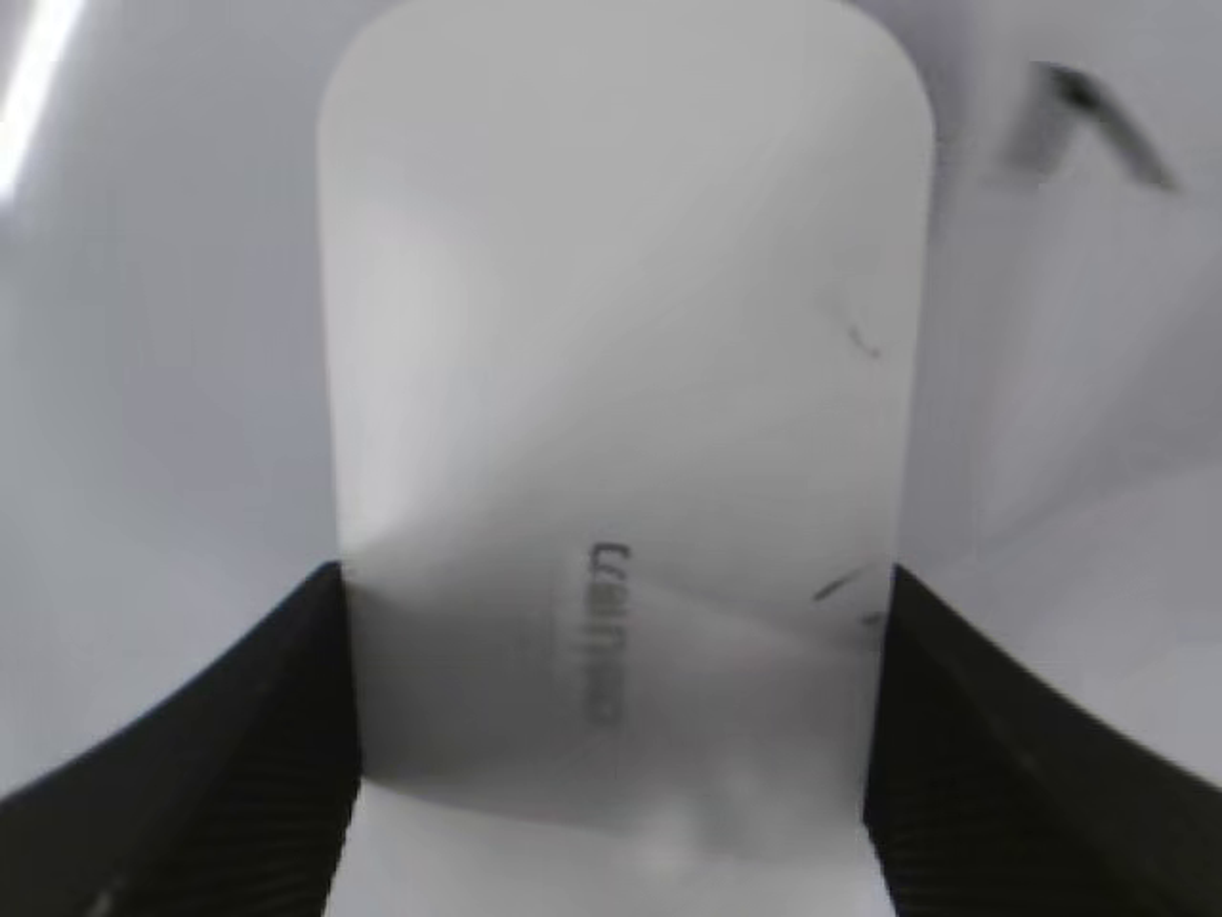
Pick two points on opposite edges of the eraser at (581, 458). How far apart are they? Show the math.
Actual size ≈ 5.9 cm
Edge pixels: (337, 458), (904, 458)
Size in pixels = 904 − 337 = 567 px
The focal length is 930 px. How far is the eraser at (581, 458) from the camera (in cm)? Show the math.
Depth = focal length × actual size / size in pixels = 930 × 5.9 / 567 = 9.7 cm
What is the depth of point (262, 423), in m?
0.14
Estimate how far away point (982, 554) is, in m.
0.13
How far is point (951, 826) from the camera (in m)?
0.09
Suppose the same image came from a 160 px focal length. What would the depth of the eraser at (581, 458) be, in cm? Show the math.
Depth = focal length × actual size / size in pixels = 160 × 5.9 / 567 = 1.7 cm
